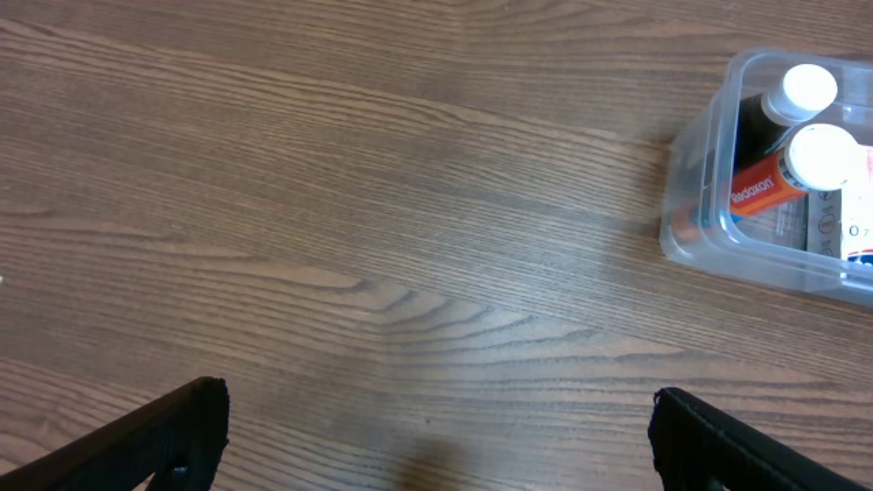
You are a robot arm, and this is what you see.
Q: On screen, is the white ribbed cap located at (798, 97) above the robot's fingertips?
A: Yes.
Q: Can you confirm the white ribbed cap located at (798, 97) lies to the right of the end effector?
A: Yes.
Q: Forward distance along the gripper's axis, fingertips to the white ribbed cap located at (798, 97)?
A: 19.1 cm.
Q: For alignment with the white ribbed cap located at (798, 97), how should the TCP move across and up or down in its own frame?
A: Right 20.4 cm and up 3.9 cm.
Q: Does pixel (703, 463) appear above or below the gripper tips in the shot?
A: Below.
